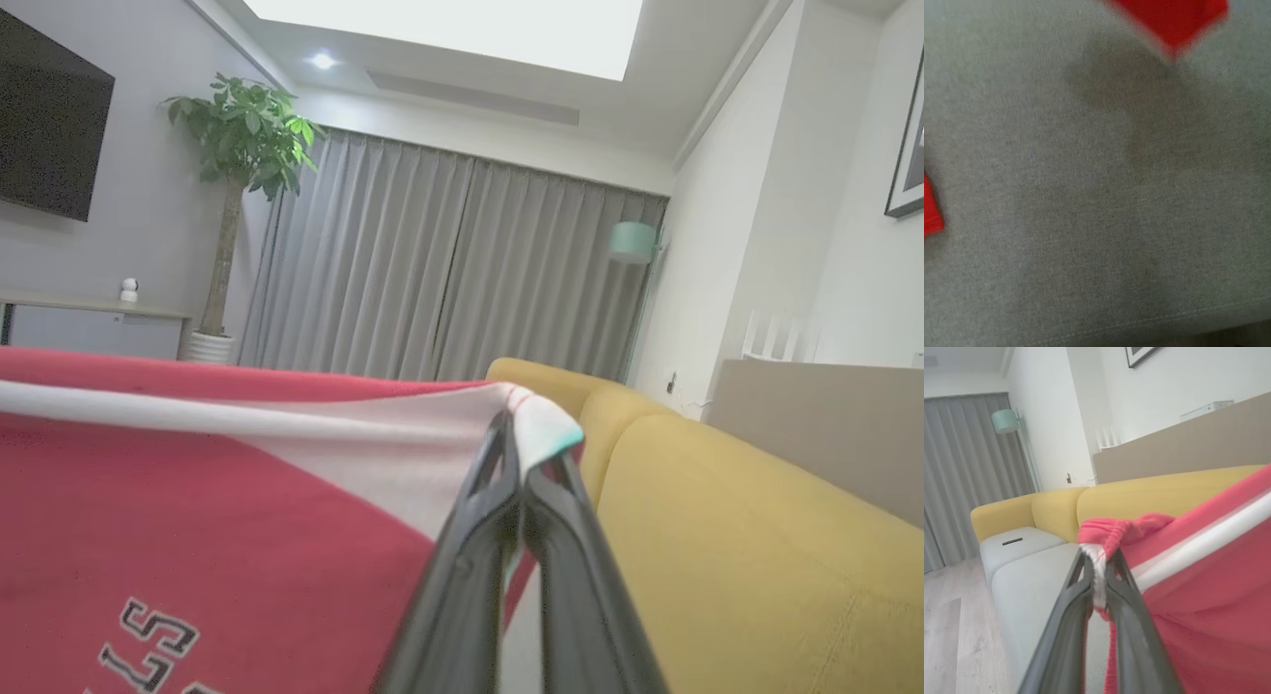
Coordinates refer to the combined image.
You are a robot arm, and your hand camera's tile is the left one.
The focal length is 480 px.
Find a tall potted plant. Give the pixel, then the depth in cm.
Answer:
(245,145), 311.0 cm

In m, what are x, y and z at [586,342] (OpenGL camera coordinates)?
(0.950, 0.034, -3.554)

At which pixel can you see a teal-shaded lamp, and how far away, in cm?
(633,240), 293.9 cm

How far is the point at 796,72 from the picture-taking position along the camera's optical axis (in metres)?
1.539

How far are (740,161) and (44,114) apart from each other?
2.964 meters

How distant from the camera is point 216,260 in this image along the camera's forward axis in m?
3.450

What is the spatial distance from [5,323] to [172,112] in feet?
5.137

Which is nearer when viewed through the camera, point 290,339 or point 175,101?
point 175,101

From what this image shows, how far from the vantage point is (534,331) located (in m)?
3.630

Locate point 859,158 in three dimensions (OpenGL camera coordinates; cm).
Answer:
(130.4, 63.0, -144.0)

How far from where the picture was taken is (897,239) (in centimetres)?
115.2

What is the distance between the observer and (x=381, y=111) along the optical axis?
3828 millimetres

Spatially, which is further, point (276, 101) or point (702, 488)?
point (276, 101)

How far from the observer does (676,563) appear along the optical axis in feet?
2.109

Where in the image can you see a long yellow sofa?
[816,578]

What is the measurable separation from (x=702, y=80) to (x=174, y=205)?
123.53 inches

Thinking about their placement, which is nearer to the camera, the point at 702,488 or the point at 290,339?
the point at 702,488

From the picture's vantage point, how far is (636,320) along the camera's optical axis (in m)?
3.492

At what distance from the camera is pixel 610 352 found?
3.518 metres

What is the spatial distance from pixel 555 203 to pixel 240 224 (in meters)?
2.276
